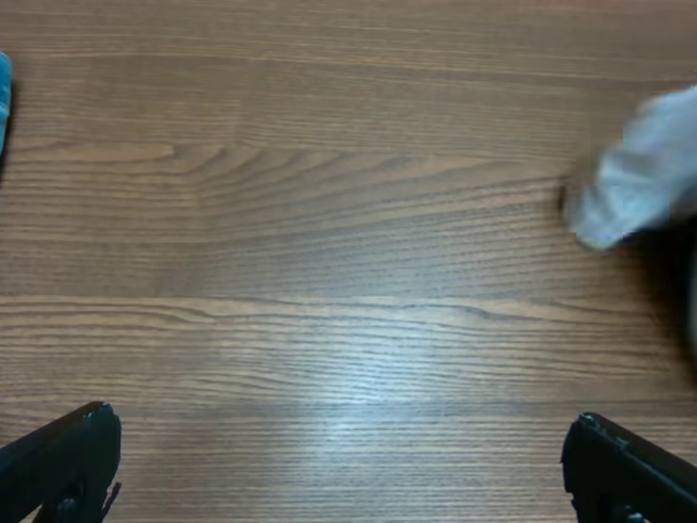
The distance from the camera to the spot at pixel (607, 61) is 44.5cm.
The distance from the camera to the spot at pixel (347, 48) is 41.5cm.
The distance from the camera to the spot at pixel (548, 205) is 38.2cm.
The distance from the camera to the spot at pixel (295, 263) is 34.0cm.
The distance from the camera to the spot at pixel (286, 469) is 29.2cm.
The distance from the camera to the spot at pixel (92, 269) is 32.2cm.
